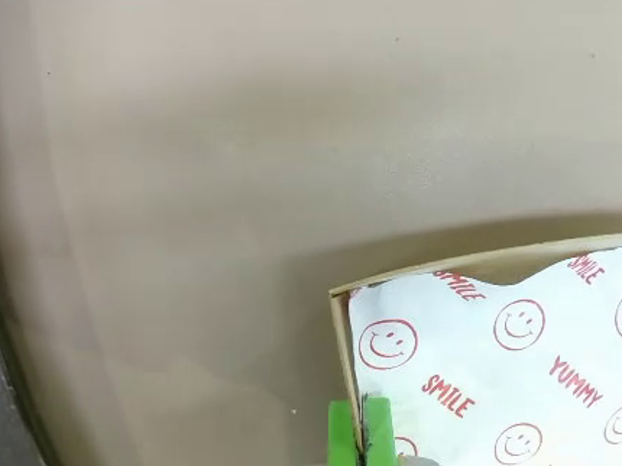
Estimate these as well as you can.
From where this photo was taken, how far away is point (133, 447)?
The picture puts point (133, 447) at a depth of 16.4 cm.
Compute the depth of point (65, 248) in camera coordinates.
The depth of point (65, 248) is 15.1 cm.
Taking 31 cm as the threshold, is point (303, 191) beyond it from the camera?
No.
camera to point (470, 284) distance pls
Point (470, 284) appears at a camera distance of 14.8 cm.
